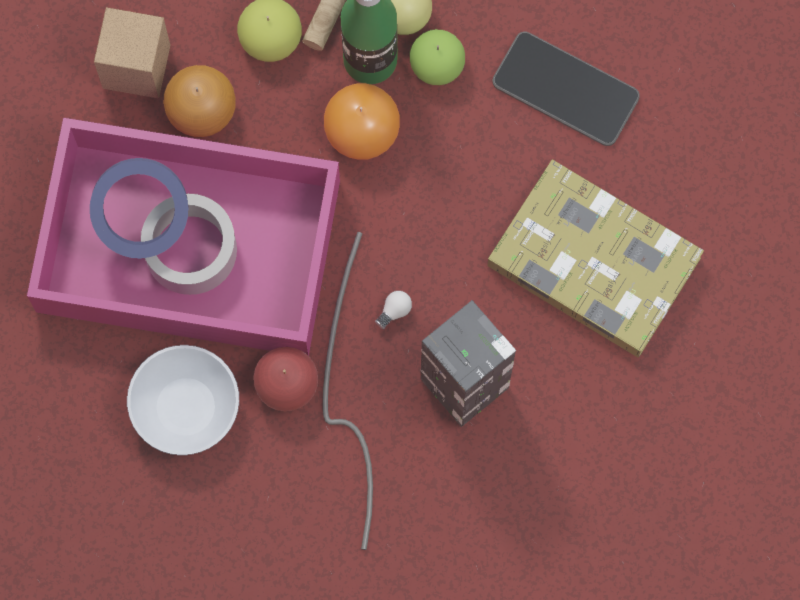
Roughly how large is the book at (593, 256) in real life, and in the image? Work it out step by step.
Real span ≈ 19.2 cm
Edge pixels: (519, 211), (671, 304)
Apparent span = √((671 − 519)² + (304 − 211)²) = 178 px
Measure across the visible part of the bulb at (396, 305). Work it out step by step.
Real span ≈ 4.5 cm
Edge pixels: (377, 324), (407, 295)
Apparent span = √((407 − 377)² + (324 − 295)²) = 42 px
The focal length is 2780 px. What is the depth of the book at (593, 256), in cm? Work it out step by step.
Distance from the camera = focal length × real span / apparent span = 2780 × 19.2 / 178 = 299.9 cm
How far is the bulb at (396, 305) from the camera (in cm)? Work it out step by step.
Distance from the camera = focal length × real span / apparent span = 2780 × 4.5 / 42 = 297.9 cm
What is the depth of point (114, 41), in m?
2.991
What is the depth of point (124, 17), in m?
2.997
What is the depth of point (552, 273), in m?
2.993
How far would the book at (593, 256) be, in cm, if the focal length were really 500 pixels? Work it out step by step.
Distance from the camera = focal length × real span / apparent span = 500 × 19.2 / 178 = 53.9 cm
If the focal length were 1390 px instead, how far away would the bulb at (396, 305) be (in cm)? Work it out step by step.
Distance from the camera = focal length × real span / apparent span = 1390 × 4.5 / 42 = 148.9 cm
